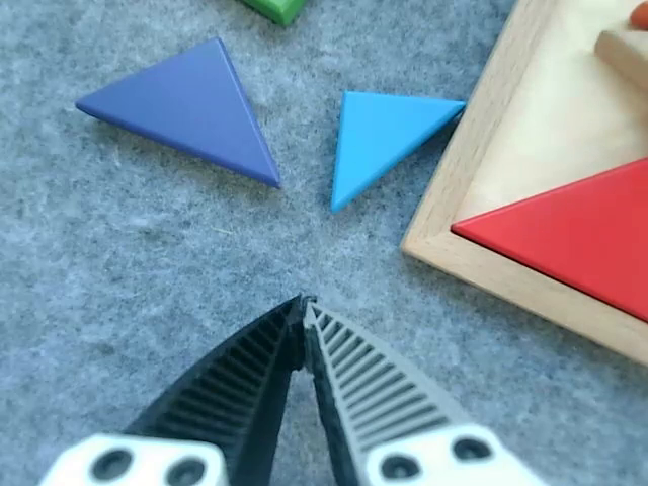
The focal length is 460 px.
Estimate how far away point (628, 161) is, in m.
0.127
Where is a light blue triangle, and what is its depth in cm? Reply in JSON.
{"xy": [383, 127], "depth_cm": 12.6}
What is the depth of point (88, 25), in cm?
14.3
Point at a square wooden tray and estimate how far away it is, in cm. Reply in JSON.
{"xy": [552, 118], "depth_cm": 12.8}
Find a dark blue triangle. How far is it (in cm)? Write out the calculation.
Location: (187, 103)
Edges: (176, 148), (218, 39)
Size in the image = √((218 - 176)² + (148 - 39)²) = 117 px
Actual size ≈ 3.4 cm
Distance from the camera = focal length · actual size / size in the image = 460 · 3.4 / 117 = 13.4 cm
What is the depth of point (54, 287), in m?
0.138
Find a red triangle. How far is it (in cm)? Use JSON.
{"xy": [579, 233], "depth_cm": 12.1}
